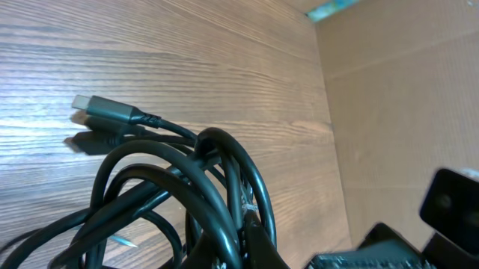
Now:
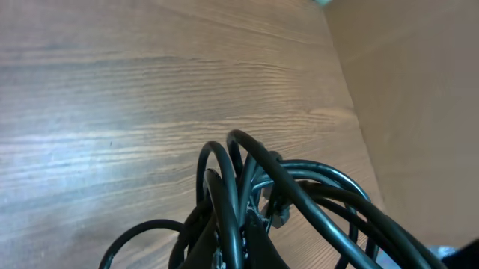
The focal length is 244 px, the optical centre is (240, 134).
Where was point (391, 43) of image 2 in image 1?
[372, 69]
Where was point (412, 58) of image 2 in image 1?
[389, 86]
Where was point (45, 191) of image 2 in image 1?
[23, 180]
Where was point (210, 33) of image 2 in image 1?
[208, 36]
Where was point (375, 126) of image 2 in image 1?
[348, 143]
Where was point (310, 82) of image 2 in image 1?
[295, 95]
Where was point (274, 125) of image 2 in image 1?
[258, 133]
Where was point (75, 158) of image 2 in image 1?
[60, 147]
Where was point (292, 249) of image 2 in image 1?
hidden
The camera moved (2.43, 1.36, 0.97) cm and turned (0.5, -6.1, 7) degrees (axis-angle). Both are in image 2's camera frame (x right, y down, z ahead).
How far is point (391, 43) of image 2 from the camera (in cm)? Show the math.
In image 1: (372, 69)
Lens distortion: small
Corrected for the turn = (372, 69) rotated by (-0.5, 6.1, -7) degrees = (398, 49)
Disparity in x = 398 - 391 = 7 px, too small to triangulate
Estimated depth ≈ 69.0 cm
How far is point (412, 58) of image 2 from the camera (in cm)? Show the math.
In image 1: (389, 86)
Lens distortion: small
Corrected for the turn = (389, 86) rotated by (-0.5, 6.1, -7) degrees = (419, 64)
Disparity in x = 419 - 412 = 7 px, too small to triangulate
Estimated depth ≈ 65.8 cm
